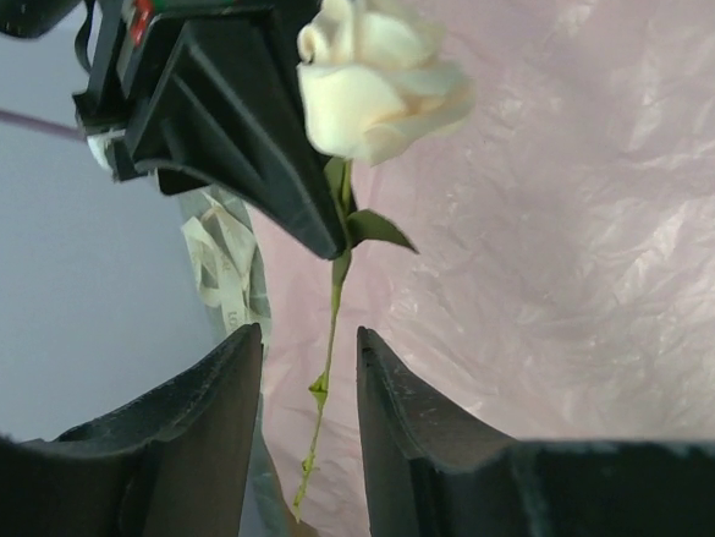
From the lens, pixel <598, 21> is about 30.6 centimeters away.
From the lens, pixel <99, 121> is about 21.1 centimeters away.
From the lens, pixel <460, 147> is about 37.9 centimeters away.
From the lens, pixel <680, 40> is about 28.1 centimeters away.
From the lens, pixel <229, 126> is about 17.7 centimeters away.
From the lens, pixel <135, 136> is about 21.5 centimeters away.
